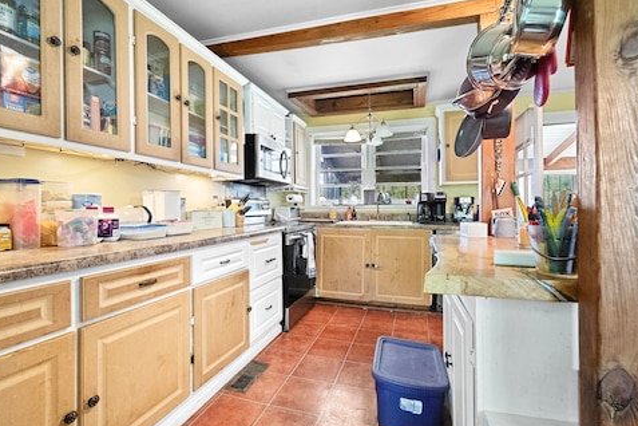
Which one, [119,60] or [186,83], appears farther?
[186,83]

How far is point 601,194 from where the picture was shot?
0.55 m

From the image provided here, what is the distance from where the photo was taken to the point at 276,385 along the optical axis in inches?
71.9

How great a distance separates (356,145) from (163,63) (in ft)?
8.96

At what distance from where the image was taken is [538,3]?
2.22 ft

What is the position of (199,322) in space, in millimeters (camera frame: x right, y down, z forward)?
(-637, 590, 1609)

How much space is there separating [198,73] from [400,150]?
2730 mm

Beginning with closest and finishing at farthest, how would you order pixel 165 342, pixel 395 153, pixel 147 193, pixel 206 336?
pixel 165 342
pixel 206 336
pixel 147 193
pixel 395 153

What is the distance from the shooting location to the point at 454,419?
4.45ft

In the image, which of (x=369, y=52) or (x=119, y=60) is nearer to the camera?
(x=119, y=60)

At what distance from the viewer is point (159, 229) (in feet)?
5.47

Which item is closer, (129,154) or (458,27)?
(129,154)

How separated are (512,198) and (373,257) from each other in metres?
1.53

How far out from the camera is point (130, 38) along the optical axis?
1.68 meters

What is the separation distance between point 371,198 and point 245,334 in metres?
2.60

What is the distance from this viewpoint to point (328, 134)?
13.7ft

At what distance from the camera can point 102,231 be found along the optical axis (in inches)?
57.5

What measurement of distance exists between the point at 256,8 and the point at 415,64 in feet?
5.19

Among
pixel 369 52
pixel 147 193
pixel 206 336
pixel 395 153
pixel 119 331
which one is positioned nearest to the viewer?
pixel 119 331

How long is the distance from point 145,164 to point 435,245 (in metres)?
1.94

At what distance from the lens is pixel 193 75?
84.9 inches

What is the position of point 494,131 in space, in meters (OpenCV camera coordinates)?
(0.98, -0.45, 1.61)

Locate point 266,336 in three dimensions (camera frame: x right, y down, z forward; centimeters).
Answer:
(-41, 98, 235)
